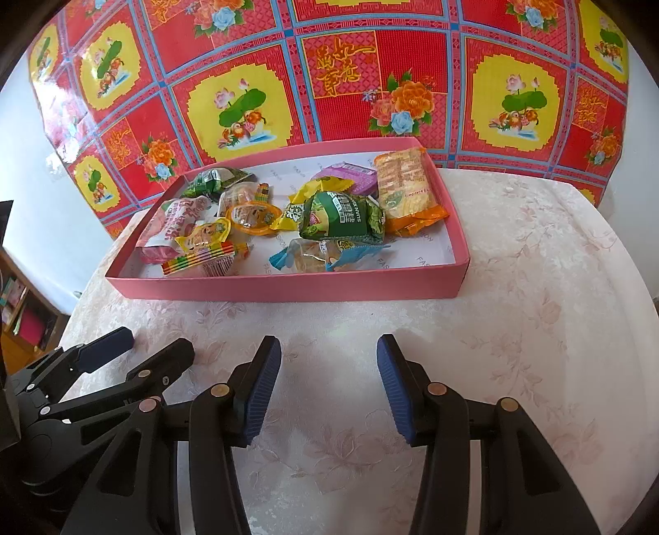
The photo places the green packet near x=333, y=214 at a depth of 14.2 centimeters.
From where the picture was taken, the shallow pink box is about 12.6 centimeters away.
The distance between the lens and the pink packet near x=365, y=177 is 19.7 centimeters.
